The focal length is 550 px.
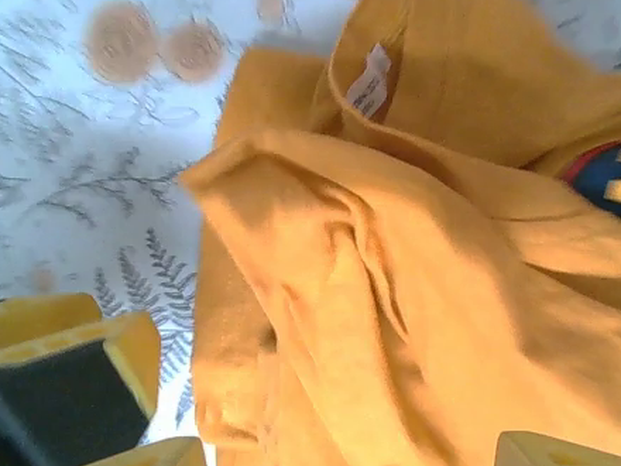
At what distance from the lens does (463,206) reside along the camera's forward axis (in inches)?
6.69

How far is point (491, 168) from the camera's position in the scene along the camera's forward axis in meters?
0.178

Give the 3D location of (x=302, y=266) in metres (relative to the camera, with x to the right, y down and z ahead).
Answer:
(-0.002, 0.012, 0.194)

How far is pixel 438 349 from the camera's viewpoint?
18.3 centimetres

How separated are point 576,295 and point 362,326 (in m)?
0.071

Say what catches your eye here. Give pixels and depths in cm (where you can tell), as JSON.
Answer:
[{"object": "shirt", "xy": [455, 278]}, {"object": "neck label", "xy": [370, 88], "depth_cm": 19.9}]

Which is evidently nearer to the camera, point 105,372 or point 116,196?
point 105,372

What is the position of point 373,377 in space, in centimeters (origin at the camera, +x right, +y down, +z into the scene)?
(2.2, 5.2, 19.4)

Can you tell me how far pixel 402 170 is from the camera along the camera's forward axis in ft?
0.559

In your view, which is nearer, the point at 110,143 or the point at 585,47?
the point at 585,47

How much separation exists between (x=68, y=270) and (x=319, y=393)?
0.536 feet

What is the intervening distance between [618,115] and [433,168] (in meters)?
0.072

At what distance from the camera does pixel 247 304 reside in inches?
9.46

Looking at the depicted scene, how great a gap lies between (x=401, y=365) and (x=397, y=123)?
88mm

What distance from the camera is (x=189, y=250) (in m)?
0.272

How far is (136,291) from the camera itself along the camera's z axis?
0.283 m

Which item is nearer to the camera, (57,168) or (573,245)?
(573,245)

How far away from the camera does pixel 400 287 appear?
0.600 feet
